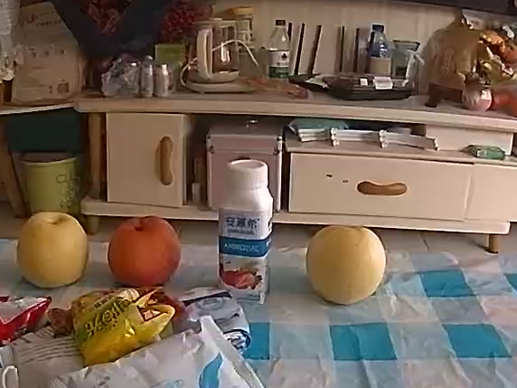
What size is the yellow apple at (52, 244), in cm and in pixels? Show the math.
Actual size ≈ 8.0 cm
Edge pixels: (52, 212), (52, 288)
Size in pixels = 288 − 212 = 76 px
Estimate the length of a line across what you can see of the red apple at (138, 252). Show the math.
Actual size ≈ 7.5 cm
Edge pixels: (108, 252), (180, 252)
Size in pixels = 180 − 108 = 72 px
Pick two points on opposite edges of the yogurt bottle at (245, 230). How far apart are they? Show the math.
Actual size ≈ 13.8 cm
Edge pixels: (245, 159), (245, 299)
Size in pixels = 299 − 159 = 140 px
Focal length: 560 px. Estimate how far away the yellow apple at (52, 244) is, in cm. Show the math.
Distance from the camera = focal length × actual size ÷ size in pixels = 560 × 8.0 ÷ 76 = 58.9 cm
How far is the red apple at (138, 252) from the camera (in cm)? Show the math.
Distance from the camera = focal length × actual size ÷ size in pixels = 560 × 7.5 ÷ 72 = 58.3 cm
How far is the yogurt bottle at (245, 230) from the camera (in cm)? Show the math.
Distance from the camera = focal length × actual size ÷ size in pixels = 560 × 13.8 ÷ 140 = 55.2 cm
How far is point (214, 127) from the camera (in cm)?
161.2
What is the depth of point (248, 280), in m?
0.546
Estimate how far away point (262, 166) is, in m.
0.517
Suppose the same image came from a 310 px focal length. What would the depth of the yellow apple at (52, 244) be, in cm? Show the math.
Distance from the camera = focal length × actual size ÷ size in pixels = 310 × 8.0 ÷ 76 = 32.6 cm
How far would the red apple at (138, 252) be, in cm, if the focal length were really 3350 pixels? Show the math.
Distance from the camera = focal length × actual size ÷ size in pixels = 3350 × 7.5 ÷ 72 = 349.0 cm
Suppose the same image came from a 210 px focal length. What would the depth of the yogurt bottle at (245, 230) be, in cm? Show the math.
Distance from the camera = focal length × actual size ÷ size in pixels = 210 × 13.8 ÷ 140 = 20.7 cm
